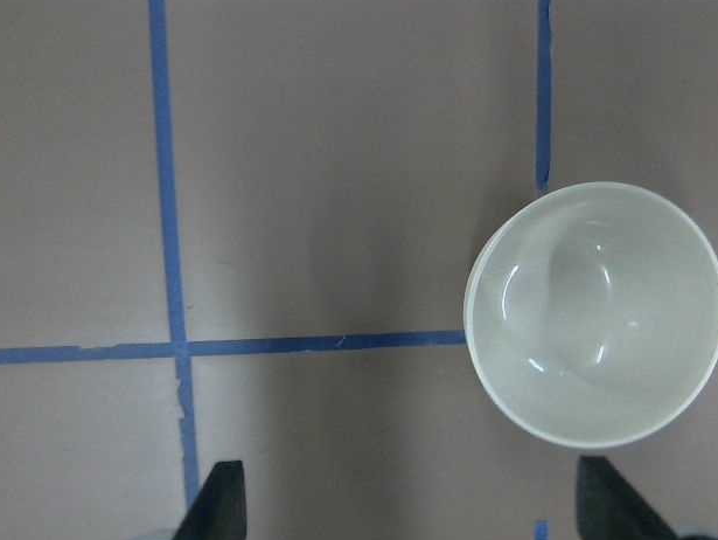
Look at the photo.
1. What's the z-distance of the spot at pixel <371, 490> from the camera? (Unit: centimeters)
approximately 37.1 cm
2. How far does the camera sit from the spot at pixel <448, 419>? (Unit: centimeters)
approximately 37.0 cm
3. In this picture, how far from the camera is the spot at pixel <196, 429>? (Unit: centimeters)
approximately 35.9 cm
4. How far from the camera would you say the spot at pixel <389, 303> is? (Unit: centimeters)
approximately 36.1 cm
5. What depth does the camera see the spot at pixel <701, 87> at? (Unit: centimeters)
approximately 36.2 cm
